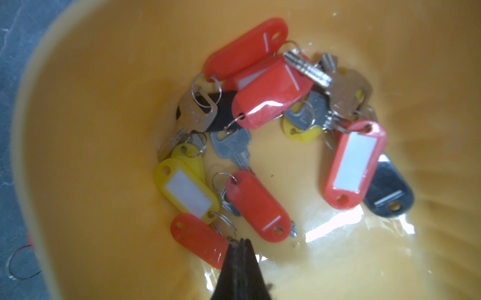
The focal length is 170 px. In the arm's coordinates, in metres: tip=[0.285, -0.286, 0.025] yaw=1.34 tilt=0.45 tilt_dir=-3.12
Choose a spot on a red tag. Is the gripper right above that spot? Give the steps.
Red tag: pixel (252, 200)
Going straight down, the gripper lands at: (242, 231)
Offset right in the picture ~ 0.008 m
Offset up in the picture ~ 0.022 m
Picture right, in the arm's axes = (cos(yaw), sin(yaw)) = (cos(1.34), sin(1.34)) = (0.229, 0.973)
Picture up, in the arm's axes = (-sin(yaw), cos(yaw)) = (-0.973, 0.229)
Move = offset right * picture right + offset up * picture up = 0.008 * (0.229, 0.973) + 0.022 * (-0.973, 0.229) = (-0.020, 0.013) m
Target = tip + move = (0.285, -0.286) + (-0.020, 0.013) = (0.265, -0.273) m
Distance to move = sqrt((-0.020)**2 + 0.013**2) = 0.024 m
Lined up (within 0.02 m)? 0.024 >= 0.02, so no
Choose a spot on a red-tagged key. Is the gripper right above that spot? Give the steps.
Red-tagged key: pixel (361, 146)
Going straight down, the gripper lands at: (242, 231)
Offset right in the picture ~ 0.066 m
Offset up in the picture ~ 0.053 m
Picture right, in the arm's axes = (cos(yaw), sin(yaw)) = (cos(1.34), sin(1.34)) = (0.229, 0.973)
Picture up, in the arm's axes = (-sin(yaw), cos(yaw)) = (-0.973, 0.229)
Move = offset right * picture right + offset up * picture up = 0.066 * (0.229, 0.973) + 0.053 * (-0.973, 0.229) = (-0.036, 0.076) m
Target = tip + move = (0.285, -0.286) + (-0.036, 0.076) = (0.249, -0.210) m
Distance to move = sqrt((-0.036)**2 + 0.076**2) = 0.084 m
Lined up (within 0.02 m)? 0.084 >= 0.02, so no
